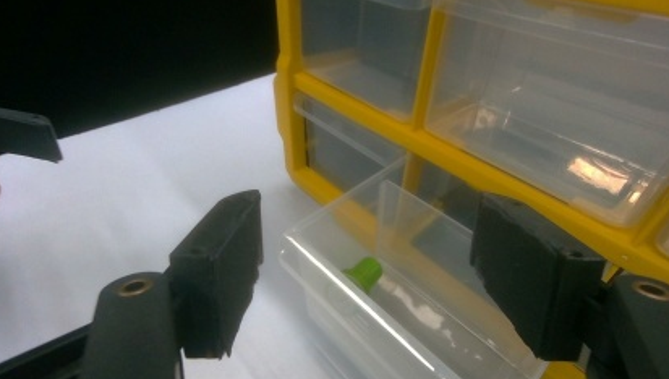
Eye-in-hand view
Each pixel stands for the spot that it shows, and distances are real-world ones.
* **d(the spot at (88,60), the spot at (650,68)):** 506 millimetres
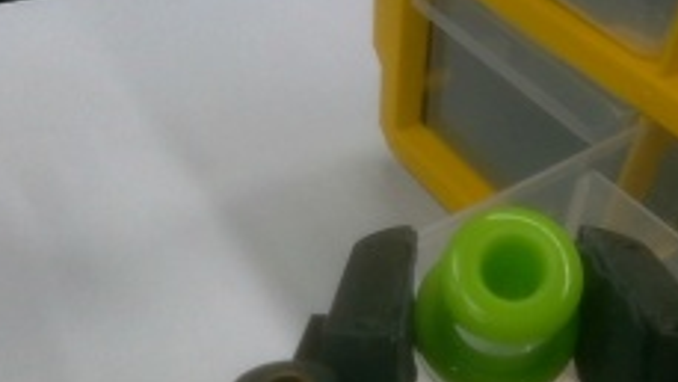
* **d(the spot at (676,350), the spot at (344,167)):** 273 millimetres
